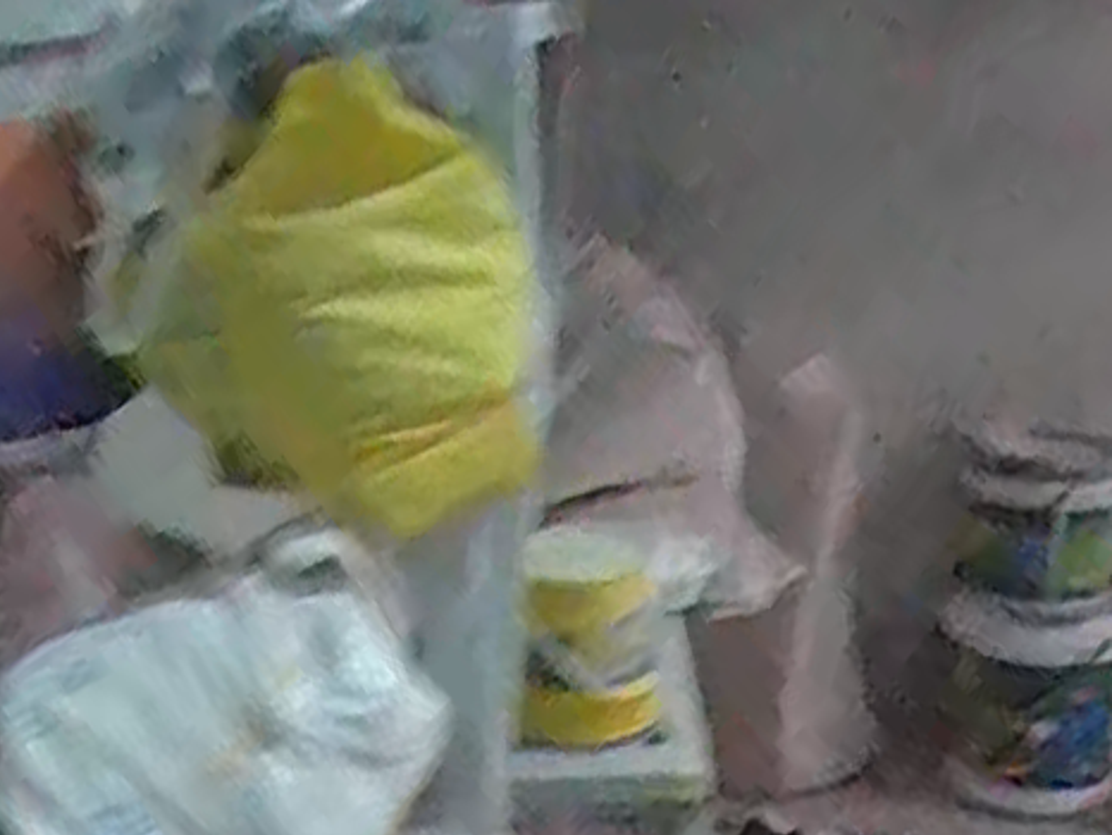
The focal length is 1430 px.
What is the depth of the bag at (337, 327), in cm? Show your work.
Opposite edges: (359, 57), (359, 529)
Physical size: about 27.3 cm
Apparent size = 529 - 57 = 472 px
Depth = focal length * physical size / apparent size = 1430 * 27.3 / 472 = 82.7 cm
